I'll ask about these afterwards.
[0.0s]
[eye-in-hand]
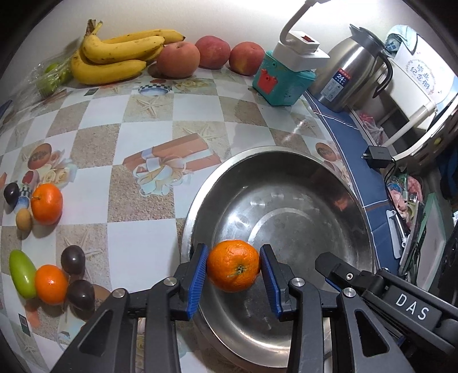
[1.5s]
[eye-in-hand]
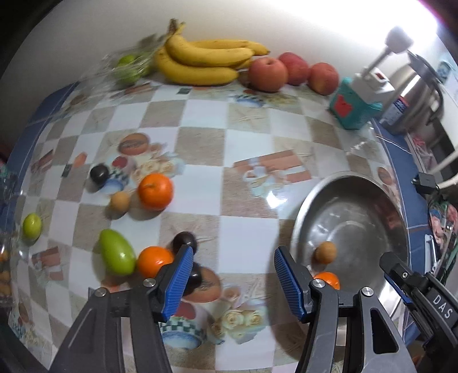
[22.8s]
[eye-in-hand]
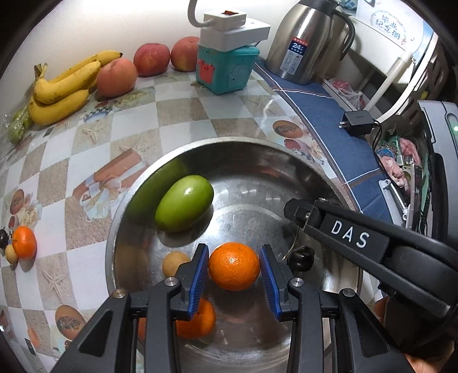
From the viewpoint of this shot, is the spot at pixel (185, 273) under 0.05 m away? No
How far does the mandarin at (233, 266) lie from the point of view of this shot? Approx. 0.104 m
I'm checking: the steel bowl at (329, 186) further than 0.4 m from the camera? No
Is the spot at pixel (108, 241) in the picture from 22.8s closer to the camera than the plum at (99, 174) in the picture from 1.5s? Yes
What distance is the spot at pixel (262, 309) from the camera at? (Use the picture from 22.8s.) Approx. 0.138 m
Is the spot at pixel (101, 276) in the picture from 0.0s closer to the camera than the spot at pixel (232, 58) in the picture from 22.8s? Yes
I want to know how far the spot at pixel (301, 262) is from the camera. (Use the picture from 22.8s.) Approx. 0.143 m
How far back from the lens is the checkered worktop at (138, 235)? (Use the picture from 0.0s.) Approx. 0.137 m
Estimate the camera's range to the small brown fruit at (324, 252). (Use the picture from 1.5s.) Approx. 0.169 m
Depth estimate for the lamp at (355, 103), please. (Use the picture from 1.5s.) Approx. 0.219 m
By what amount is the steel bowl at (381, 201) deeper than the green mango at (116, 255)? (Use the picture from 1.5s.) Approx. 0.065 m
